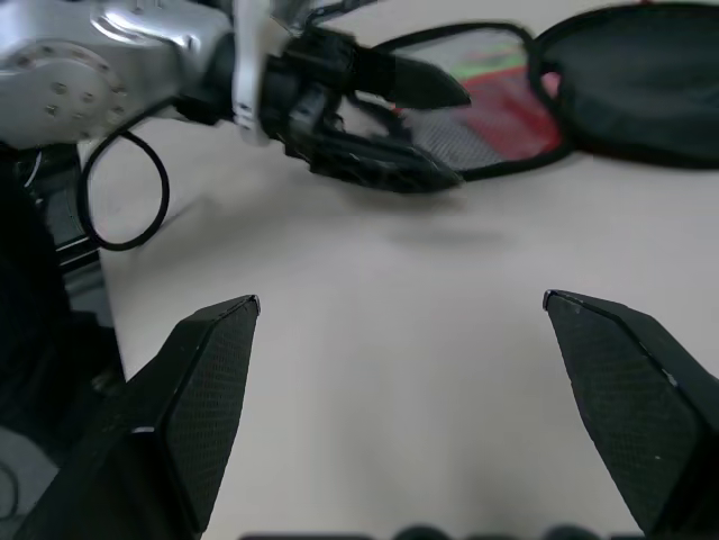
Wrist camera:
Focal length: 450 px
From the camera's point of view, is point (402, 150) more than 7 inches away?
yep
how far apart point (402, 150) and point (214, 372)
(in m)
0.184 meters
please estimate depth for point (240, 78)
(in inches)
8.8 inches
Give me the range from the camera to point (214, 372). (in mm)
76 millimeters
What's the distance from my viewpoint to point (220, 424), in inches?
3.1 inches
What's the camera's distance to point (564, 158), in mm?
292 millimeters
